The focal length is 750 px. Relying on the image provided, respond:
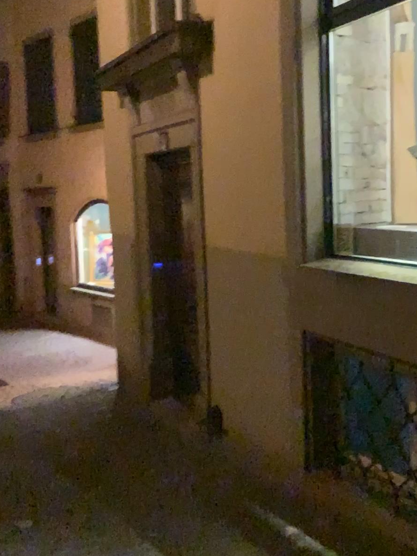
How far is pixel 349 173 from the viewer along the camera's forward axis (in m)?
4.63

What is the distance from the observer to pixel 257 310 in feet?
15.9

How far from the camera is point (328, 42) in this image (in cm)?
427

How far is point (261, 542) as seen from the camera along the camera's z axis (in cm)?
383

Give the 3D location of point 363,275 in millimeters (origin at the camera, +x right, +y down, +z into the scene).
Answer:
(777, -14, 3728)

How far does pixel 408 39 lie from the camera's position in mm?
4350

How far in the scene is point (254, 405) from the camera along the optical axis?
5.03 metres

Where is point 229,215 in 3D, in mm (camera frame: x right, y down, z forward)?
(143, -417, 4975)

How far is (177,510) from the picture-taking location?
171 inches

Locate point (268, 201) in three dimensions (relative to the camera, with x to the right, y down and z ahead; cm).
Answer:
(37, -48, 463)

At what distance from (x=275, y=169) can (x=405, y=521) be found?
2113 mm

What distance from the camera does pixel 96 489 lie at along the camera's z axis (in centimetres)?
477

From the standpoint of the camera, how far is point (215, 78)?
4.89 metres
